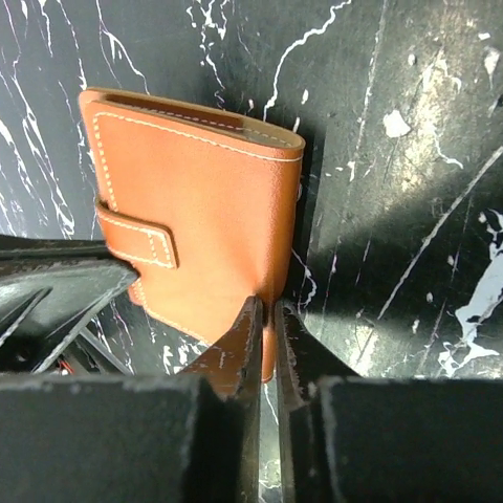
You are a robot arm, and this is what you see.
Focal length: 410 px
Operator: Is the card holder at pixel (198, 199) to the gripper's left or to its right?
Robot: Left.
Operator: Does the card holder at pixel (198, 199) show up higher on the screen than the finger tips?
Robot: Yes.
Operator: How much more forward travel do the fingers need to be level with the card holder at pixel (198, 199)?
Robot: 17 mm.
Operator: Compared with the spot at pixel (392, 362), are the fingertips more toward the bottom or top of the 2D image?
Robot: Top.
